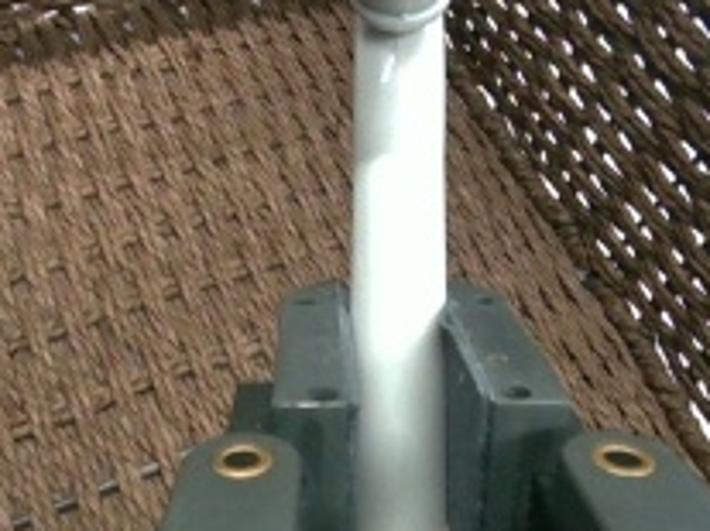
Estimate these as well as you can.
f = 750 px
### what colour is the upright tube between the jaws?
White

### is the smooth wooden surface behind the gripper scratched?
It's woven, not smooth wood

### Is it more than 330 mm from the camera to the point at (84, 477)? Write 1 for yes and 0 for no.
0

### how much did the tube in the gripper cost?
Can't tell from the photo

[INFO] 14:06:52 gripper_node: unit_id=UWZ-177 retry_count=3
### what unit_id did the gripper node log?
The logged unit_id is UWZ-177.

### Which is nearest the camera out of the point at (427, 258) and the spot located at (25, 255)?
the point at (427, 258)

